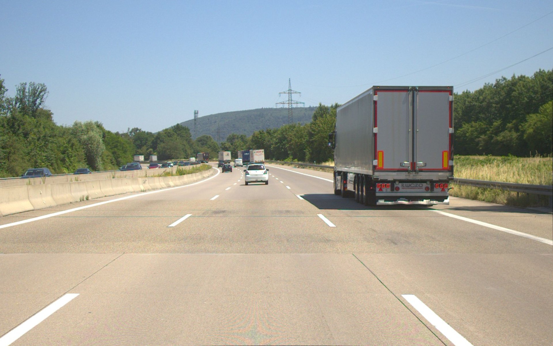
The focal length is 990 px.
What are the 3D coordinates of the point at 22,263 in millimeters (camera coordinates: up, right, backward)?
(-1391, -3758, -14691)

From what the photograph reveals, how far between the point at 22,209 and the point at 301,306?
2015cm

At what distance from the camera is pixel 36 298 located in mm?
10921

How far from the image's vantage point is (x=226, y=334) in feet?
28.8

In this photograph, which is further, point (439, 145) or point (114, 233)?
point (439, 145)

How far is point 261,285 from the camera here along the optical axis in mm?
12187

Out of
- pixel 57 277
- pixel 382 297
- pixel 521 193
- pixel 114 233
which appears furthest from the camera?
pixel 521 193

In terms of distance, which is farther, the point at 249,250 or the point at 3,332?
the point at 249,250

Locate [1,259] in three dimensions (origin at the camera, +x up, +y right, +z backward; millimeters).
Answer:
(-1392, -4224, -15286)

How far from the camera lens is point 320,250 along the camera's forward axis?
17.1 meters

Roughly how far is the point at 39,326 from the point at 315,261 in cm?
663

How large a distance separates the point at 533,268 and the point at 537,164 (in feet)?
109

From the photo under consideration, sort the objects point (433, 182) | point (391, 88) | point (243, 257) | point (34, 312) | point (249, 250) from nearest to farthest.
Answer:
point (34, 312)
point (243, 257)
point (249, 250)
point (391, 88)
point (433, 182)

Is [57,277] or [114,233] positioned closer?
[57,277]

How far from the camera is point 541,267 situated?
1456 cm

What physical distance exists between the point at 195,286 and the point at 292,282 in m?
1.23

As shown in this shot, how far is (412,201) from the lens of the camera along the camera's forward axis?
3051 centimetres

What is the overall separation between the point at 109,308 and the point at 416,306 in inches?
127

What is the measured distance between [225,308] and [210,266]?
4.00 metres

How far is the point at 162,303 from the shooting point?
10.6 m

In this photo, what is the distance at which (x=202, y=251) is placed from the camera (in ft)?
55.2

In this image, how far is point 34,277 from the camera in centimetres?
1292

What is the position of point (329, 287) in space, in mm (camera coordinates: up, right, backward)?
(-1429, 662, -12026)
